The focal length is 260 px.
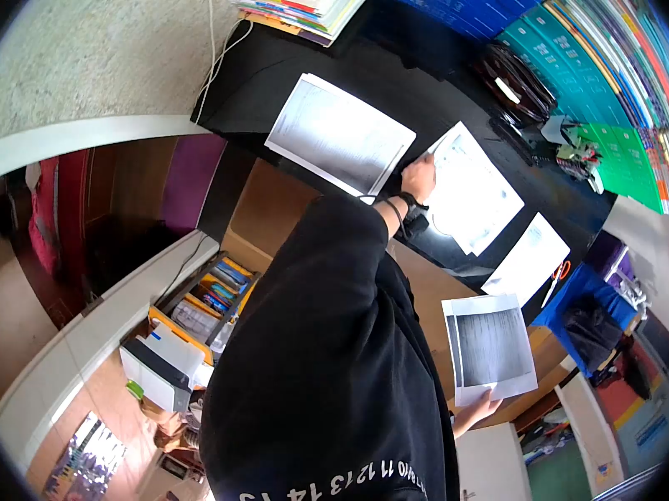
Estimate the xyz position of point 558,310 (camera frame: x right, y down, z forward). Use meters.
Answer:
(1.156, 0.323, 0.918)

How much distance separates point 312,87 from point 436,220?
46.3cm

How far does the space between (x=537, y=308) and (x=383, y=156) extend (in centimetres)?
74.6

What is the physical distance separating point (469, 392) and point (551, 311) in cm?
92.8

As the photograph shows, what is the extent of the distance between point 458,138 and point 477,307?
0.451 meters

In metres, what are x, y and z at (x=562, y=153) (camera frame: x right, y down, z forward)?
(0.602, -0.251, 0.436)

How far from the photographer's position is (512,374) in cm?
46.3

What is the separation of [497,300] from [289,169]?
67.1 centimetres

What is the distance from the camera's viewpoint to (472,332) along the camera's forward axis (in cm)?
57.5

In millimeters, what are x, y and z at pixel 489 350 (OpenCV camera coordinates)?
(394, 260, 535)

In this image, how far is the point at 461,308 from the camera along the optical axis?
62.7 centimetres

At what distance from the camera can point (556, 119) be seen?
1.292ft

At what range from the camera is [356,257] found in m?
0.256

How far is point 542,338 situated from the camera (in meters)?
1.347

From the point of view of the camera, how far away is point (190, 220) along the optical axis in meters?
1.551

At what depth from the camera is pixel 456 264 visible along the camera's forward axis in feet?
2.184

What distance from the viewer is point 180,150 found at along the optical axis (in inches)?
54.11
